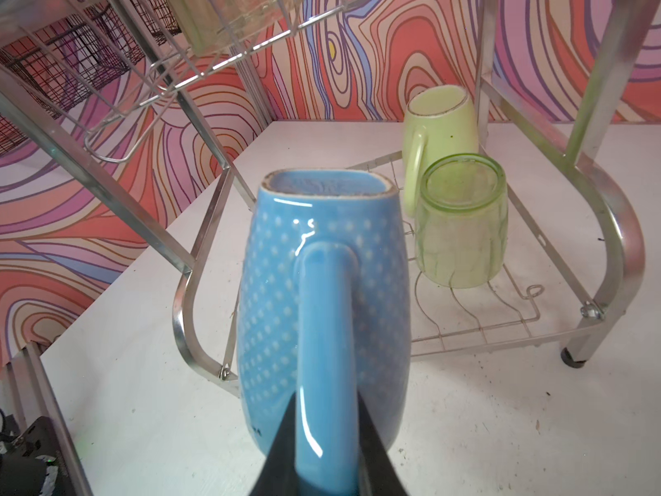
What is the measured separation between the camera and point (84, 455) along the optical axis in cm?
33.7

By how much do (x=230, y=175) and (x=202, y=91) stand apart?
0.465 meters

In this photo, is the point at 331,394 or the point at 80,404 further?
the point at 80,404

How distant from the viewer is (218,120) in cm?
71.8

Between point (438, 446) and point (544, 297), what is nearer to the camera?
point (438, 446)

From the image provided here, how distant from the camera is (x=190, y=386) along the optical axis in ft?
1.154

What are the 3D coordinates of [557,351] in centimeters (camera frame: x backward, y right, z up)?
(-25.9, 20.6, -8.8)

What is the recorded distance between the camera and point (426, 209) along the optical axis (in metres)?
0.232

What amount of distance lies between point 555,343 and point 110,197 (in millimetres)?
384

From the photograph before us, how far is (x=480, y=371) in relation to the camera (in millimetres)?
267

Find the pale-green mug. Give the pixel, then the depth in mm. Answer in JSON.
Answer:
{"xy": [441, 128], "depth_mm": 268}

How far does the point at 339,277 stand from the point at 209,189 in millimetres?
665

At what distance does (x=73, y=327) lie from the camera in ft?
1.649

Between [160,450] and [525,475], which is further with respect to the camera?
[160,450]

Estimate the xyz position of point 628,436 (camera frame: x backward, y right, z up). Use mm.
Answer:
(-214, 222, -131)

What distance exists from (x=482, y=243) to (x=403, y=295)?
0.547 feet

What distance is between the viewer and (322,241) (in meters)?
0.081

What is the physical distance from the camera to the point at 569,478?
0.210 metres
